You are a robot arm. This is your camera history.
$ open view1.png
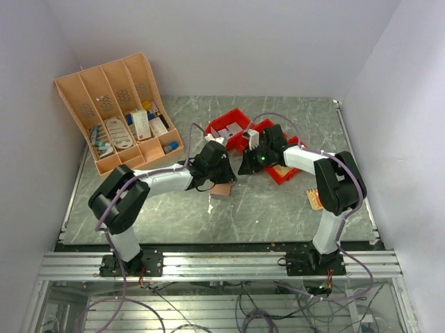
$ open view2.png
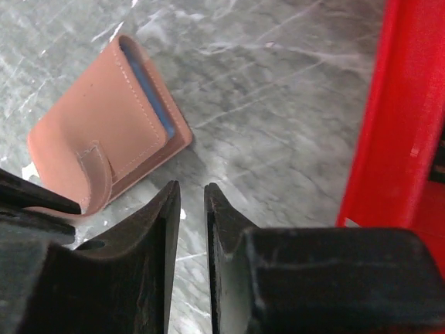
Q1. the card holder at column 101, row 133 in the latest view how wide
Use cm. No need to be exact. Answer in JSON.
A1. {"answer_cm": 7}

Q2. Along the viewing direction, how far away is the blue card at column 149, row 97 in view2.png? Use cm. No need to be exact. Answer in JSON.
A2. {"answer_cm": 17}

